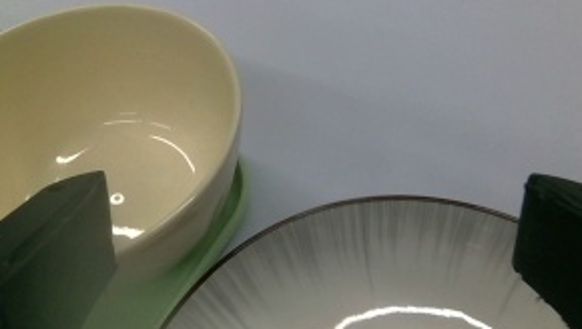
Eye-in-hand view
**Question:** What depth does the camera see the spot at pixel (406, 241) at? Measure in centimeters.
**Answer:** 16.3 centimeters.

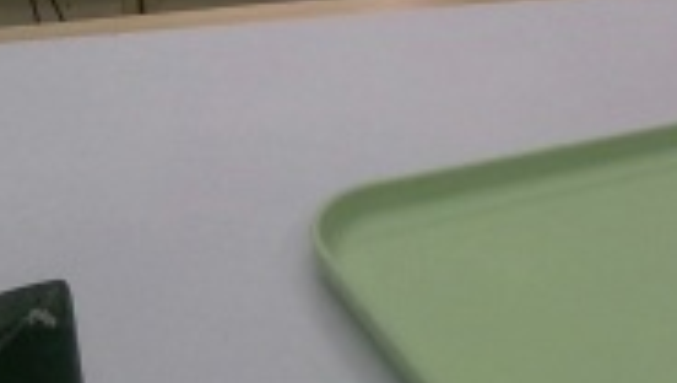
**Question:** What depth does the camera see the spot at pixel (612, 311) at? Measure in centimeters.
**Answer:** 24.5 centimeters.

